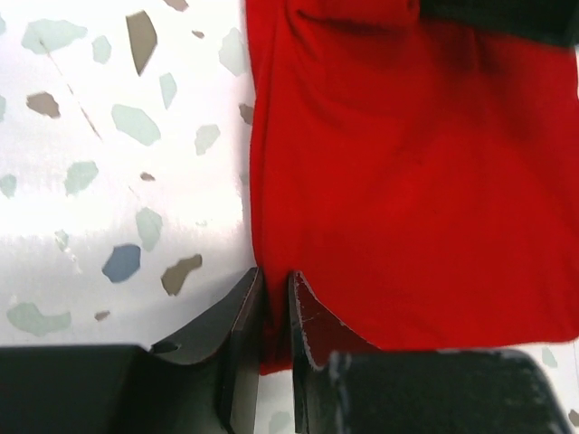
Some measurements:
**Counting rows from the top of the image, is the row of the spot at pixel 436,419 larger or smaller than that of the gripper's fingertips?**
larger

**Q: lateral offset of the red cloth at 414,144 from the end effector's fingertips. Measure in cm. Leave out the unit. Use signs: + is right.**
6.9

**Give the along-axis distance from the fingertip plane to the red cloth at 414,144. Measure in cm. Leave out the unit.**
6.5

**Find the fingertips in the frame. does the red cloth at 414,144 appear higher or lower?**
higher

